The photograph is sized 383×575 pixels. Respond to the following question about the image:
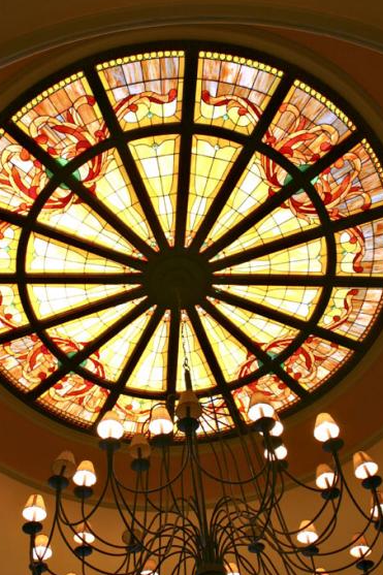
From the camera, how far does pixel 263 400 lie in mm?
4202

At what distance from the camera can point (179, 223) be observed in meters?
6.45

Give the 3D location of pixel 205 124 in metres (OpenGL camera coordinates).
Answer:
(0.12, 1.38, -6.04)

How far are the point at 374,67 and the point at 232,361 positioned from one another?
3.29 m

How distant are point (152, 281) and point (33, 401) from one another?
6.33 feet

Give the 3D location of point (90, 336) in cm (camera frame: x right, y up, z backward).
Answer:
(-104, -50, -717)

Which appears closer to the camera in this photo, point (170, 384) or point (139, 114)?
point (139, 114)

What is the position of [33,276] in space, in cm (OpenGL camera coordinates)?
(-149, 11, -662)

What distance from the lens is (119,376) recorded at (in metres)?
7.45

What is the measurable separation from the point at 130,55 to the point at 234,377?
3.53 metres

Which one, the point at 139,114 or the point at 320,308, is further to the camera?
the point at 320,308

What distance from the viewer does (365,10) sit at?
3.90 metres

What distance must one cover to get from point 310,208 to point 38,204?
96.6 inches

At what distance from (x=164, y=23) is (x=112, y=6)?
306mm

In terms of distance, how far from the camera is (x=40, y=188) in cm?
623

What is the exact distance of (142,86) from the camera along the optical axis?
588cm

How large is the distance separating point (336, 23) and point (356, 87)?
1907 millimetres

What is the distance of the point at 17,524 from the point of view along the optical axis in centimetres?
735

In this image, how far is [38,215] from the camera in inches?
250

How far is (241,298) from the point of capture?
22.8 ft
